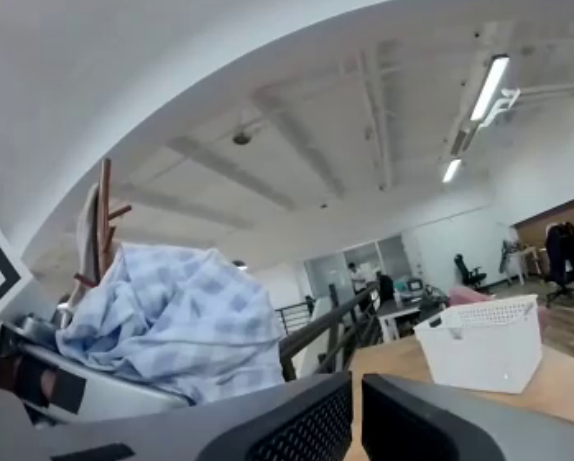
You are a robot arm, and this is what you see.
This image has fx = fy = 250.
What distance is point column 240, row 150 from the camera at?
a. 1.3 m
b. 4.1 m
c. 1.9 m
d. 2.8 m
b
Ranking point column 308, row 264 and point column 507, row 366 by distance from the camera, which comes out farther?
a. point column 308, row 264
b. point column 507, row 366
a
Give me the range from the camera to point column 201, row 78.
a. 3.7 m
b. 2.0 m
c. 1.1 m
c
